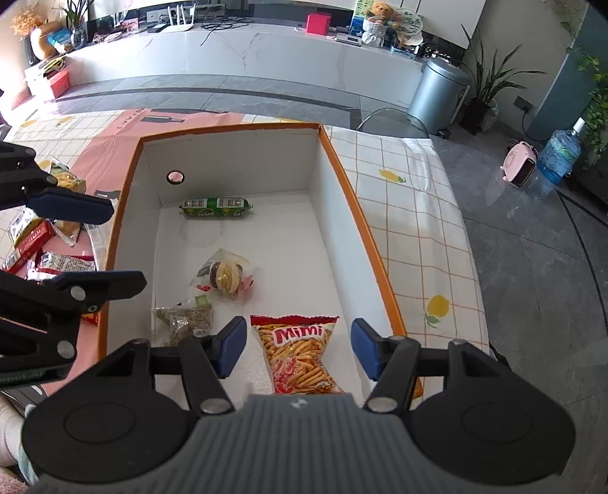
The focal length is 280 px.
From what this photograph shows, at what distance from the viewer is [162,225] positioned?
340 mm

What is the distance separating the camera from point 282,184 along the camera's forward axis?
1.232ft

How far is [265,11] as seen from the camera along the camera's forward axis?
50.97 inches

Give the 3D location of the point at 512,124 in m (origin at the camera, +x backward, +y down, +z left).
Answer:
(-1.569, -1.015, -1.631)

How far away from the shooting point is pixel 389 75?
1332 mm

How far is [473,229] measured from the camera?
3.336 ft

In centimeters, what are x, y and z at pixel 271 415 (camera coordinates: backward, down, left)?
(-5.3, 3.3, 0.6)

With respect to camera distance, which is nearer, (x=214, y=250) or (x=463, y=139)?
(x=214, y=250)

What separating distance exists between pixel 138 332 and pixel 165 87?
1.669 m

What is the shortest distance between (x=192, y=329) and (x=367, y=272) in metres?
0.164

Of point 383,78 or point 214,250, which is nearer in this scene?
point 214,250

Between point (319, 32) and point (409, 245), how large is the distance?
1.561 metres

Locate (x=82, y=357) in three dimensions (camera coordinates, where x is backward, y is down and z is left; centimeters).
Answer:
(-23.4, 11.2, 24.4)

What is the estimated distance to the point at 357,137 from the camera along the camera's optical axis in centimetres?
50.3

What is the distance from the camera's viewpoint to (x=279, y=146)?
1.059 feet

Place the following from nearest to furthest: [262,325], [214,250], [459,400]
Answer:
[459,400], [262,325], [214,250]

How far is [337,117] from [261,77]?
0.575 m

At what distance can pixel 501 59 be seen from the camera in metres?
1.141

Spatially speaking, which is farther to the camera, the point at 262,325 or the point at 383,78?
the point at 383,78

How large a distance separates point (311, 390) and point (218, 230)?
221mm

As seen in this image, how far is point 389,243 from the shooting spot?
1.230 ft

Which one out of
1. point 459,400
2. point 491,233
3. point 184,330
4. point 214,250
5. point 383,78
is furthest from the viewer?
point 383,78

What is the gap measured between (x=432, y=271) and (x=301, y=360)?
0.230 m
